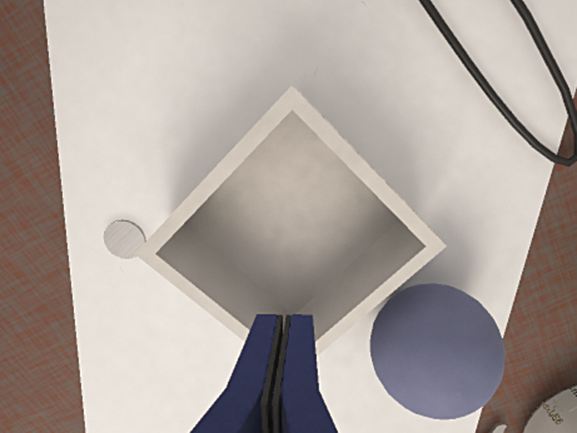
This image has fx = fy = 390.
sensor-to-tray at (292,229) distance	8.0 in
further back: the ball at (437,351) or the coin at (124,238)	the coin
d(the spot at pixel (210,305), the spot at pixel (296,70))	4.5 in
